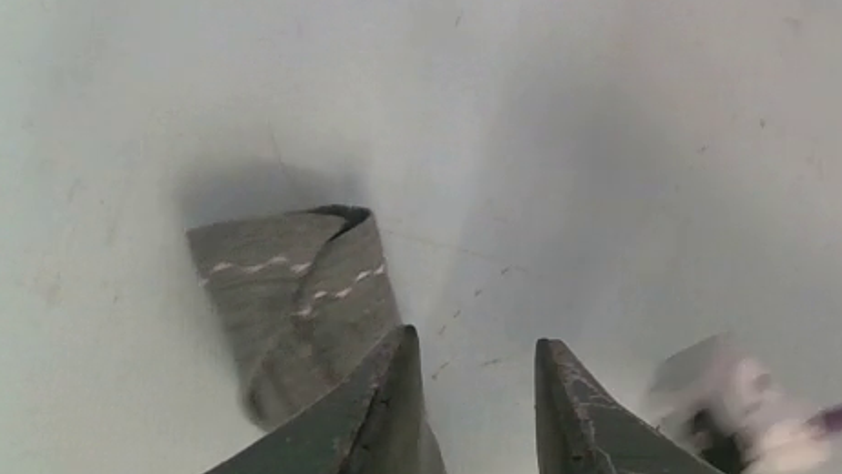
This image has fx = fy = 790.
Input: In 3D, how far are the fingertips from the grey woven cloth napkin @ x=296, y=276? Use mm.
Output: ~194 millimeters
